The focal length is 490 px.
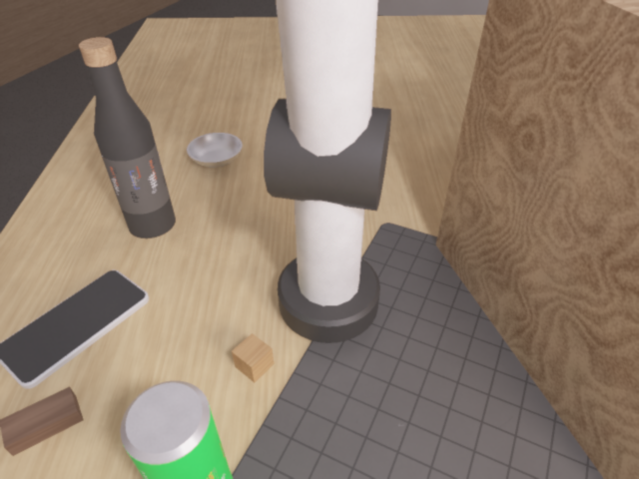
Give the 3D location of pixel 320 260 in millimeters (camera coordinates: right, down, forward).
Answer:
(1, 19, 441)

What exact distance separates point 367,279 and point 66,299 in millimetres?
325

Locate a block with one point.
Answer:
[40, 421]

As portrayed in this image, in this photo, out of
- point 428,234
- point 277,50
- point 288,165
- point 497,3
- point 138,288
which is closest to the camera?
point 288,165

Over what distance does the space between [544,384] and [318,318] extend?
0.215m

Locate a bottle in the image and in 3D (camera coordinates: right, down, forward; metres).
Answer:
(127, 146), at (-0.205, -0.099, 0.521)

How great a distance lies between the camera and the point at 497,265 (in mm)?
477

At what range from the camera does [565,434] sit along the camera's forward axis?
422 mm

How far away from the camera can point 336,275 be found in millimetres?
454

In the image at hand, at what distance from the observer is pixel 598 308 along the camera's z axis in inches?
14.22

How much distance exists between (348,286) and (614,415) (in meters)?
0.237

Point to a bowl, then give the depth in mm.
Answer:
[215,149], 749 mm

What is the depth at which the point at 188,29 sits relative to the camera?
112.7 cm

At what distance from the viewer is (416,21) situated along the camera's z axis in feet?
3.799

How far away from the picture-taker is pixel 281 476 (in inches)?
15.66

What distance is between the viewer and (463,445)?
0.416 m

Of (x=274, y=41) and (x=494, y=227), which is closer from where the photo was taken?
(x=494, y=227)

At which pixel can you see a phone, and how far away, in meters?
(70,327), 0.500 meters

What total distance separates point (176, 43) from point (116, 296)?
0.733 metres

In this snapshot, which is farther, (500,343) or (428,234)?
(428,234)

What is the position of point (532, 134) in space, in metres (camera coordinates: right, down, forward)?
(0.170, -0.084, 0.389)
